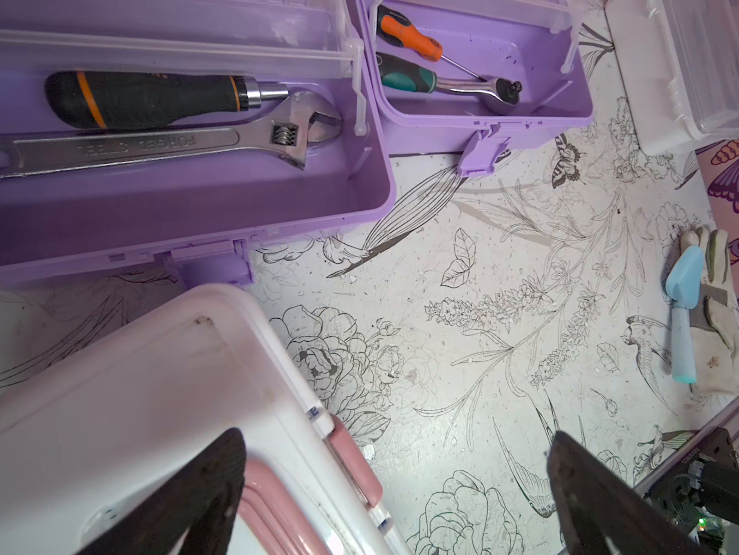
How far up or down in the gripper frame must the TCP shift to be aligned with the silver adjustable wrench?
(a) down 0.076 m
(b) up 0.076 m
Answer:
b
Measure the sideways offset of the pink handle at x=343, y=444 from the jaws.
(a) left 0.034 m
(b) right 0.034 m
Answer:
a
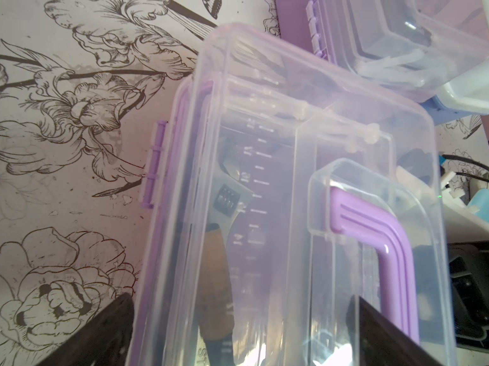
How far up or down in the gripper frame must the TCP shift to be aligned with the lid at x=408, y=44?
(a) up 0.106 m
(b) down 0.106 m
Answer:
a
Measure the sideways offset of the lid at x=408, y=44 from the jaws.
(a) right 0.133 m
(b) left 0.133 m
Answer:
a
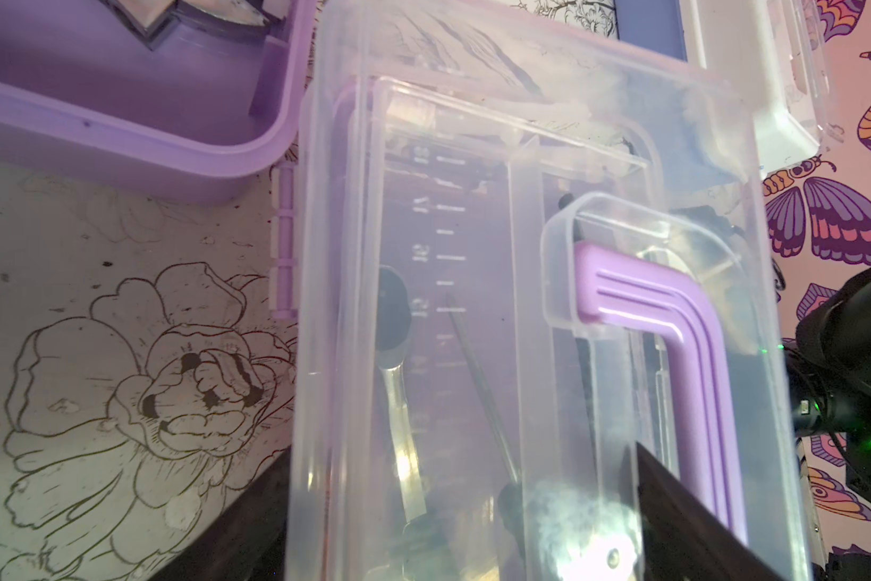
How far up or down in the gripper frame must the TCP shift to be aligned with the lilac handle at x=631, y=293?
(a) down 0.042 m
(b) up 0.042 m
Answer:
b
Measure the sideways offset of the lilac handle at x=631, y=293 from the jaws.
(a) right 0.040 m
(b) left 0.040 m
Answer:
a
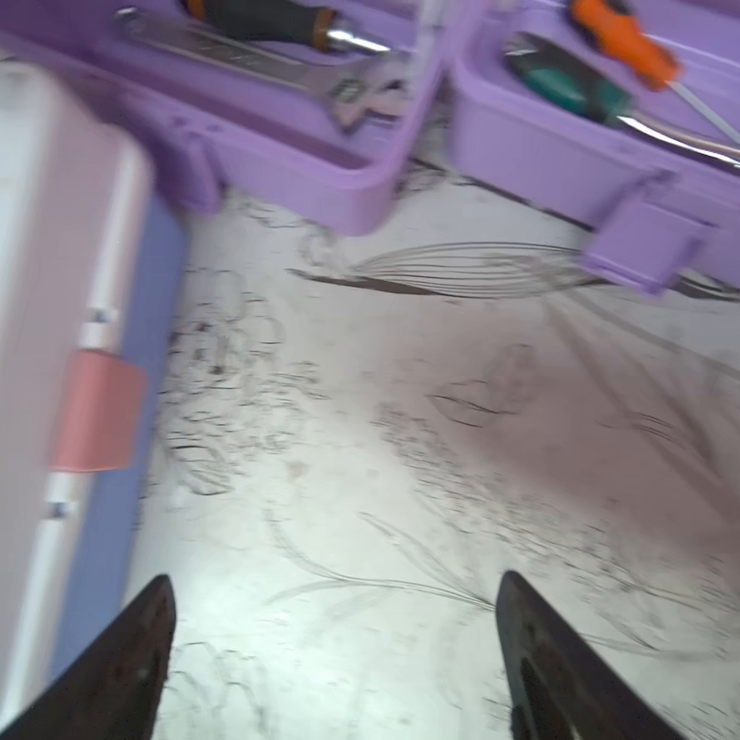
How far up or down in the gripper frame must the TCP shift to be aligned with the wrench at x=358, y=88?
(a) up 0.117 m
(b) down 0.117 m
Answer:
a
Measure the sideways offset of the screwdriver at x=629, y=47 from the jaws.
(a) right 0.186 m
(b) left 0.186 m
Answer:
a
